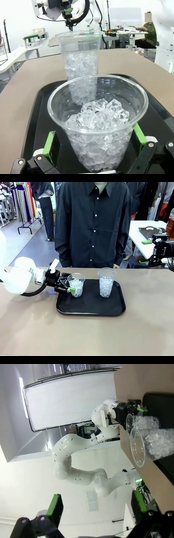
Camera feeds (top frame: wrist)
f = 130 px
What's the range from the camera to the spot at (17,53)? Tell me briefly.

93.6 cm from the camera.

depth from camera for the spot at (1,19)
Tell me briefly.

Looks like 277.9 cm.

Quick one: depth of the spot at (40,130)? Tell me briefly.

Roughly 23.1 cm.

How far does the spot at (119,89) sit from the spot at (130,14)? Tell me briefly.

That's roughly 223.6 cm.

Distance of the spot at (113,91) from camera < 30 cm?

Yep.

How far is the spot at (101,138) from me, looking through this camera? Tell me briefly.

Somewhere near 9.6 cm.

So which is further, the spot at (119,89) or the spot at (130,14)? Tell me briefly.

The spot at (130,14) is further.

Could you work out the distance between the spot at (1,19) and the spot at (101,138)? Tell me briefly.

It's about 405.6 cm.

